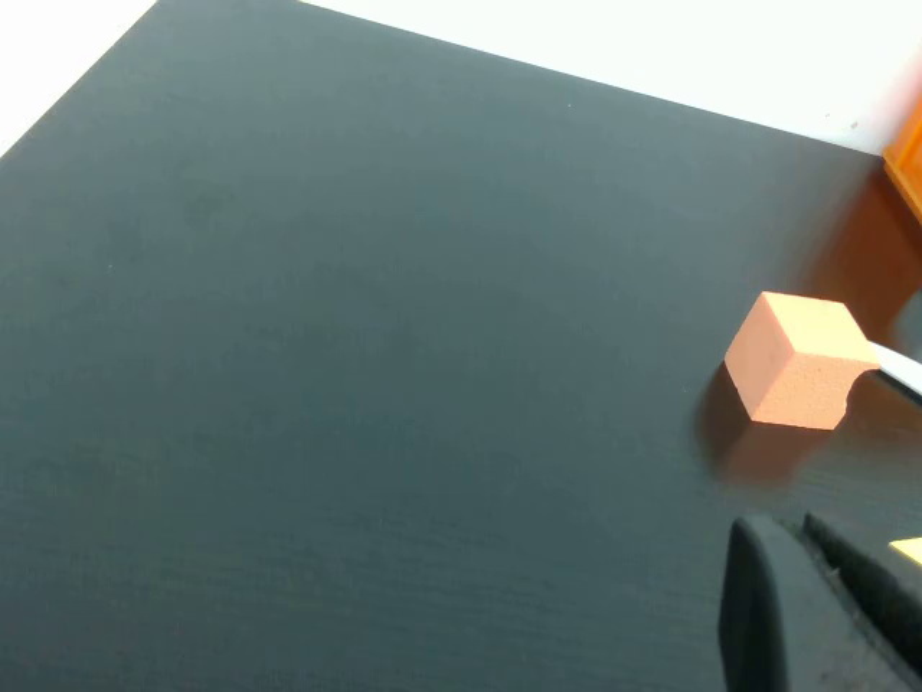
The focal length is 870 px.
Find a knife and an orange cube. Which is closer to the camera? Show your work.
Knife: pixel (901, 369), depth ≈ 39.7 cm
Orange cube: pixel (793, 362), depth ≈ 32.9 cm
Compare the depths: 32.9 < 39.7
Answer: orange cube
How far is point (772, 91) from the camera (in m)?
0.575
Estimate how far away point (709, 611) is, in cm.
27.3
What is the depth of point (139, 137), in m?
0.403
